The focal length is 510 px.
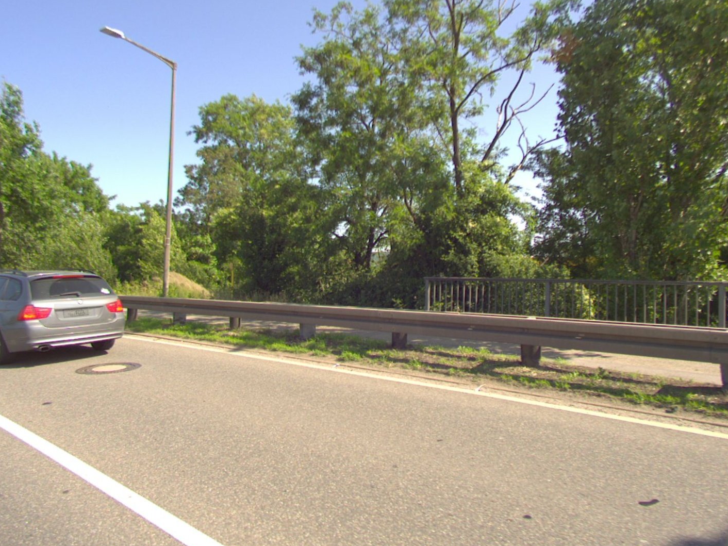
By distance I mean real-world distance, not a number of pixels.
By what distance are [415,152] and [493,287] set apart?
341cm

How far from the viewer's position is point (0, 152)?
55.7 feet

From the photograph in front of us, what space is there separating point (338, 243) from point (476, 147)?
451cm

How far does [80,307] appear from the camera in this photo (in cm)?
672

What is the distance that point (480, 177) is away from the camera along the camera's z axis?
10857mm

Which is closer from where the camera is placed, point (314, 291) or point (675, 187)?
point (675, 187)

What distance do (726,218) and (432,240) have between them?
18.6 ft

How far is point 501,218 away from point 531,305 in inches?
103

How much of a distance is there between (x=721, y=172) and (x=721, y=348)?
4.12 metres

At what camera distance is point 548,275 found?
375 inches

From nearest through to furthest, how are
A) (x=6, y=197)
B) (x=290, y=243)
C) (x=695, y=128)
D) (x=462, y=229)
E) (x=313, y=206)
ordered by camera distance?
(x=695, y=128) → (x=462, y=229) → (x=313, y=206) → (x=290, y=243) → (x=6, y=197)

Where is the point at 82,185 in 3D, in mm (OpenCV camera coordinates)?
(-24336, -7302, 43788)

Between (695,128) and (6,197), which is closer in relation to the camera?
(695,128)

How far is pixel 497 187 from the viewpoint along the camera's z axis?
1176 cm

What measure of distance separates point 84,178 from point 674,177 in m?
47.7

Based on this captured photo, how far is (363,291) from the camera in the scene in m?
13.2

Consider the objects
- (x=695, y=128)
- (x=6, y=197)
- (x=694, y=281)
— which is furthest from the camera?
(x=6, y=197)

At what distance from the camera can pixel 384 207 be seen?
1535cm

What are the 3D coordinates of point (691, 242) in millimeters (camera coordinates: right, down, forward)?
(5196, -481, 8244)

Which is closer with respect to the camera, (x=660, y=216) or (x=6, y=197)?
(x=660, y=216)

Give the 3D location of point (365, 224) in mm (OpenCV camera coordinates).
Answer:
(36, -1131, 12294)

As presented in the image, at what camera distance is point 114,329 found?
23.1ft

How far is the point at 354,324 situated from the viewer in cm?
770
